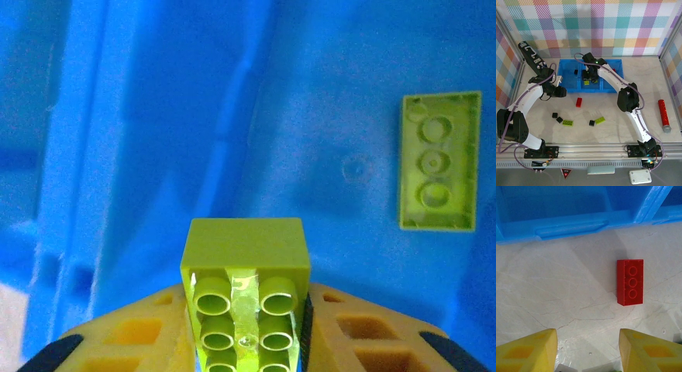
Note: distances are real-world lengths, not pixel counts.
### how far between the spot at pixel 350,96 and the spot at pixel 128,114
12.4 centimeters

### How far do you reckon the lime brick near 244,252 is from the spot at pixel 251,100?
11.5 centimeters

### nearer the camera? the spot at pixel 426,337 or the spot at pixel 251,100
The spot at pixel 426,337

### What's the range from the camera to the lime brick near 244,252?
7.8 centimeters

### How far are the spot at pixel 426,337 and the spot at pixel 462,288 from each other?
12.1 centimeters

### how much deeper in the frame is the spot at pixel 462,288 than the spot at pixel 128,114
7.1 centimeters

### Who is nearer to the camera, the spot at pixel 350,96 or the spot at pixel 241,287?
The spot at pixel 241,287

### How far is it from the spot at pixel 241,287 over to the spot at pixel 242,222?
2.0 centimeters

